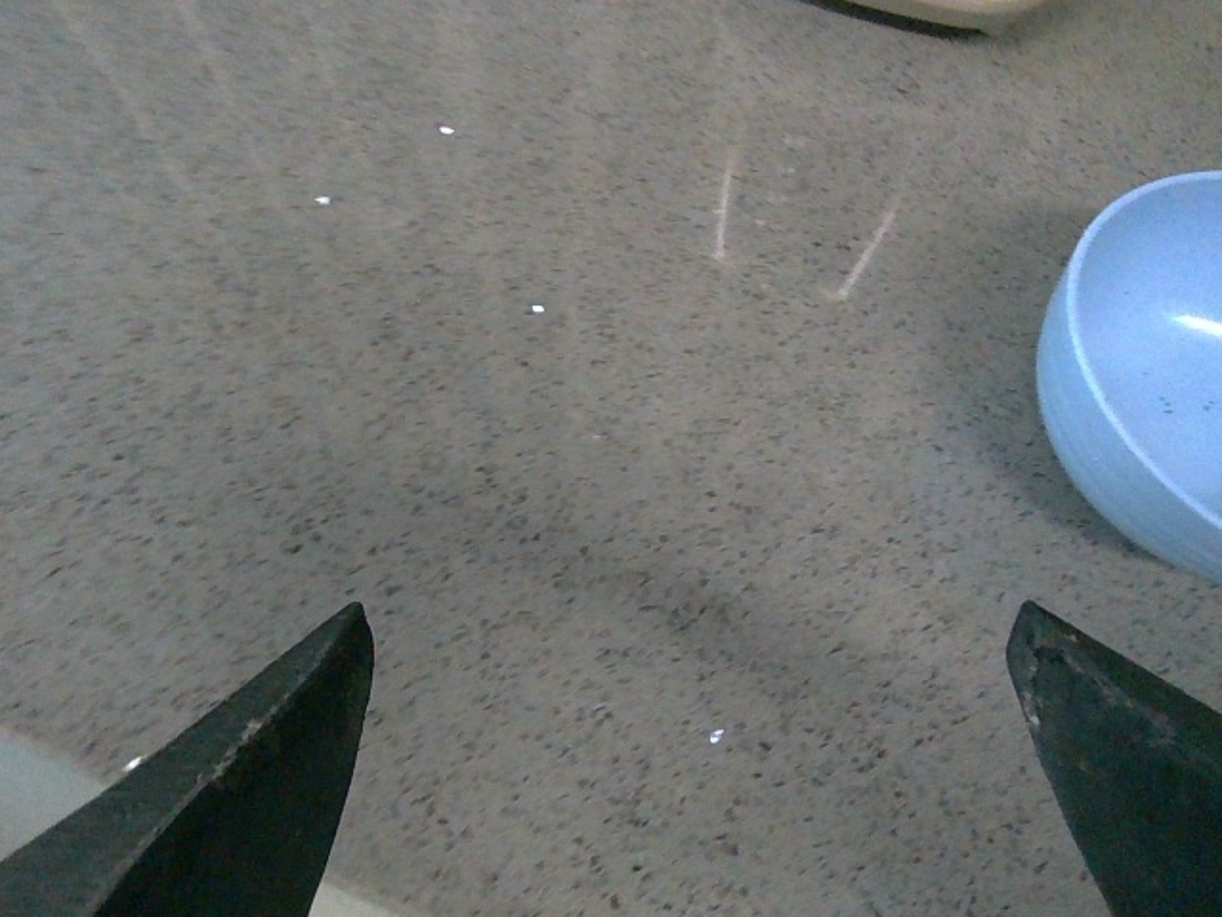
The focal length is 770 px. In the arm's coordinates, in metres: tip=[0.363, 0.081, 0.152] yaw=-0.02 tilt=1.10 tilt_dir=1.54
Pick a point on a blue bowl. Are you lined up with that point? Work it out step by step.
Blue bowl: pixel (1131, 342)
Spot straight below the gripper: (624, 796)
Offset right in the picture ≈ 0.177 m
Offset up in the picture ≈ 0.147 m
Picture right, in the arm's axes = (cos(yaw), sin(yaw)) = (cos(-0.02), sin(-0.02)) = (1.000, -0.020)
Picture up, in the arm's axes = (-sin(yaw), cos(yaw)) = (0.020, 1.000)
Move = offset right * picture right + offset up * picture up = 0.177 * (1.000, -0.020) + 0.147 * (0.020, 1.000) = (0.180, 0.143) m
Target = tip + move = (0.363, 0.081) + (0.180, 0.143) = (0.543, 0.224) m
Distance to move = sqrt(0.180^2 + 0.143^2) = 0.230 m
Lined up (within 0.02 m)? 0.230 >= 0.02, so no
